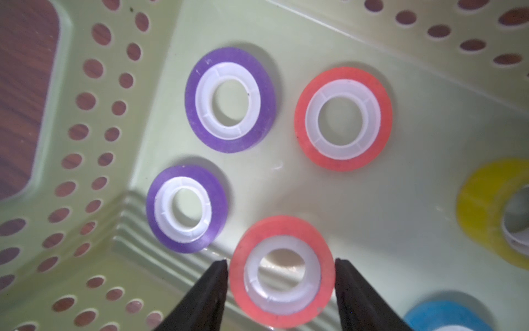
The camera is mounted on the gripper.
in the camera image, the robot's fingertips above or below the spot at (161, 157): below
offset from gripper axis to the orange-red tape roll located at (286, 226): 0.1 inches right; 0.9 inches up
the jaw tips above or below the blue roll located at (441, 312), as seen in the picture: above
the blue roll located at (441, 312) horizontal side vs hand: right
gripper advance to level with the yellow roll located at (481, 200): 0.7 inches
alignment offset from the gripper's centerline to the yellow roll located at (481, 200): 4.1 inches right; 1.2 inches up
